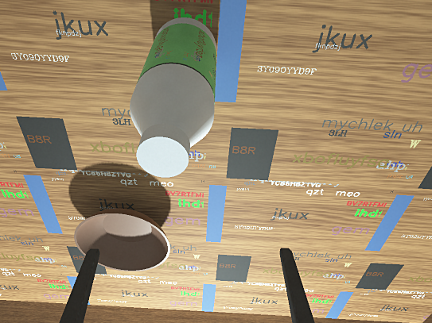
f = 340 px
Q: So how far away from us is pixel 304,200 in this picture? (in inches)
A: 17.3 inches
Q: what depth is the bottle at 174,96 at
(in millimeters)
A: 209 millimeters
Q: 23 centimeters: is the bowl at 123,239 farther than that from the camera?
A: yes
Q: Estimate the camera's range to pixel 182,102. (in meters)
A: 0.209 meters
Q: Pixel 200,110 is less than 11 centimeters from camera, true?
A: no
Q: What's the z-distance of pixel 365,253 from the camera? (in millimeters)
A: 508 millimeters
